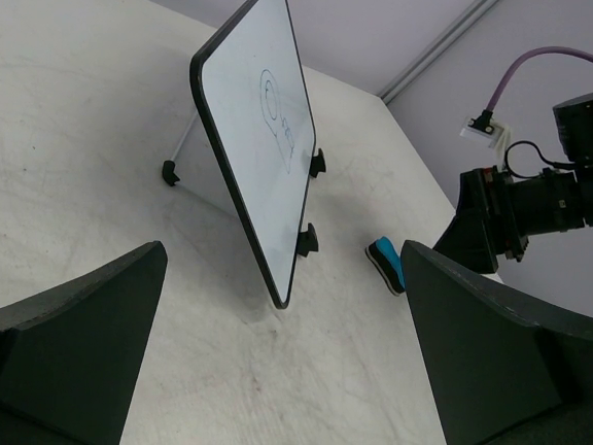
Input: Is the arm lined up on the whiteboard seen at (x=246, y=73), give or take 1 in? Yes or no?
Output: no
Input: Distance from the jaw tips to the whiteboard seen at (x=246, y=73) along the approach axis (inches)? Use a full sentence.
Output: The forward distance from the fingertips along the gripper's axis to the whiteboard seen at (x=246, y=73) is 7.1 in.
